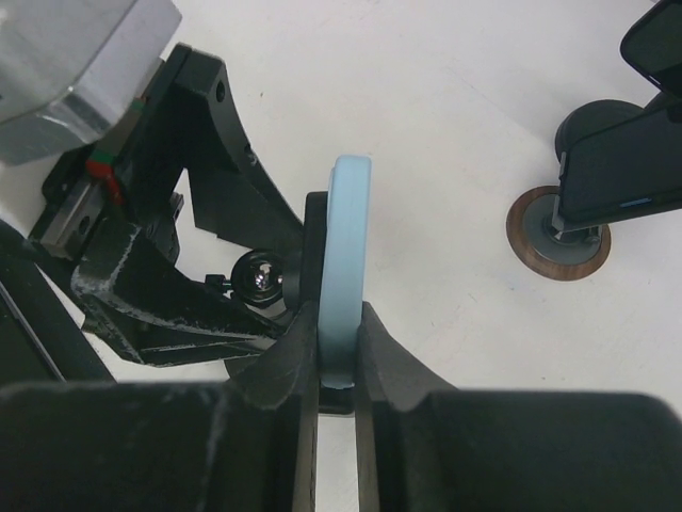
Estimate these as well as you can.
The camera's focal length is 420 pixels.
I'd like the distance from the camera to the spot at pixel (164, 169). 15.3 cm
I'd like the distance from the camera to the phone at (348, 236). 12.1 cm
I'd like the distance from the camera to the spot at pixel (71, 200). 11.9 cm
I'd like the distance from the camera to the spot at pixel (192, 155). 16.8 cm
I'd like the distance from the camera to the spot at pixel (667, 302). 36.0 cm
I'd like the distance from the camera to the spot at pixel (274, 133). 42.1 cm
